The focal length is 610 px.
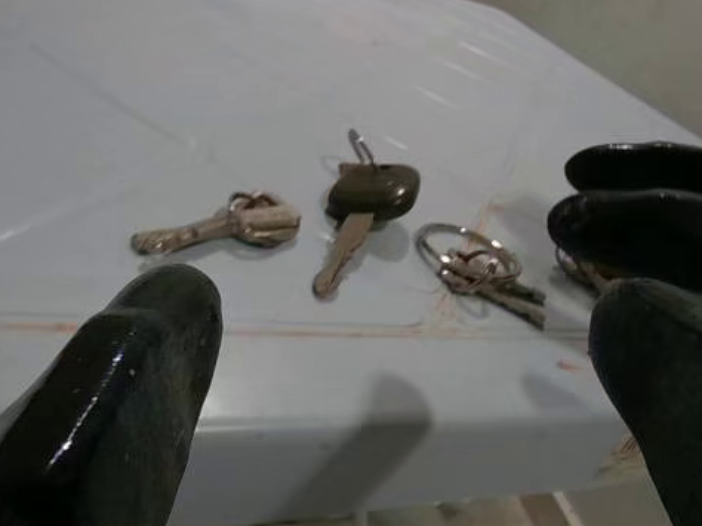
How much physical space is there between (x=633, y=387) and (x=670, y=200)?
0.100m

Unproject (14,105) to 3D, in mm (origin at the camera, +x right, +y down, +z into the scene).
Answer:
(-132, -62, 238)

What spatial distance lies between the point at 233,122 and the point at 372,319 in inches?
5.44

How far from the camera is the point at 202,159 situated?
0.806 feet

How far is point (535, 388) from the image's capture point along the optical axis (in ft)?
0.623

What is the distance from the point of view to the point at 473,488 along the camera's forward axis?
0.188 metres

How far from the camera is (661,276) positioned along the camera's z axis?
172mm

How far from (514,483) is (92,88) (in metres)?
0.238

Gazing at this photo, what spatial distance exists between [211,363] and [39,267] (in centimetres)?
9.3

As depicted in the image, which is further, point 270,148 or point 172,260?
point 270,148

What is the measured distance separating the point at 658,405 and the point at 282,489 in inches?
4.02

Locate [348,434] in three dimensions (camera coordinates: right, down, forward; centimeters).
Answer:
(0.0, 4.4, 15.7)

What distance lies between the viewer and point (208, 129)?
0.270 metres

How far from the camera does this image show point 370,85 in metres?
0.404

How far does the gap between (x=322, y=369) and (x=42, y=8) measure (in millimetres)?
298

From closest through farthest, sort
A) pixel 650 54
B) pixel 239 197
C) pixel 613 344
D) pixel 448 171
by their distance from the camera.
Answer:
pixel 613 344, pixel 239 197, pixel 448 171, pixel 650 54

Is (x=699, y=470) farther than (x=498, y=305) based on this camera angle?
No

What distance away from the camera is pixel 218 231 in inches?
7.92

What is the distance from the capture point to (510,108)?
0.463 m

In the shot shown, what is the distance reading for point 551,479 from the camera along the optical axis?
0.200 metres

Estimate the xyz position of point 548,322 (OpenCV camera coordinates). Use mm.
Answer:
(74, 22, 224)

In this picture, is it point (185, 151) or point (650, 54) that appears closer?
point (185, 151)

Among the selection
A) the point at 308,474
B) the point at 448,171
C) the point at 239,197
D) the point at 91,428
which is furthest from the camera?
the point at 448,171
